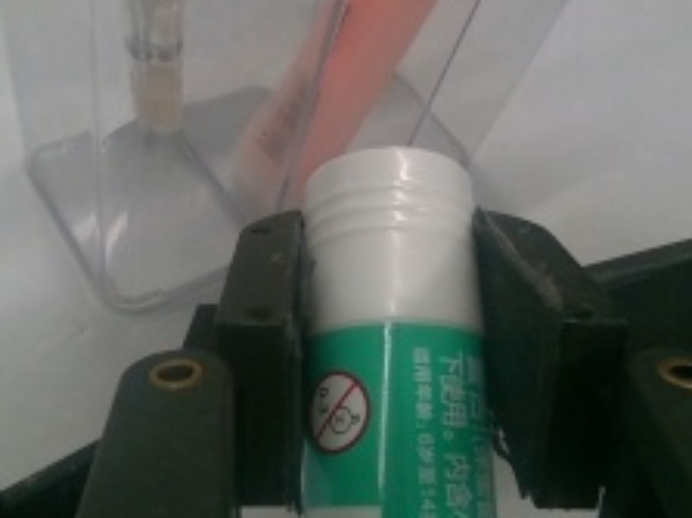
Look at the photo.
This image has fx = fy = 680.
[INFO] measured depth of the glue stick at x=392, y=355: 8.2 centimetres.
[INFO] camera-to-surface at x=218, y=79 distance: 11.5 centimetres.
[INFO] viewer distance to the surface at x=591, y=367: 7.0 centimetres.
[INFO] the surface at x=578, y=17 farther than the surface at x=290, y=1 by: 19.3 centimetres.
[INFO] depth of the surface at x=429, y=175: 9.5 centimetres.
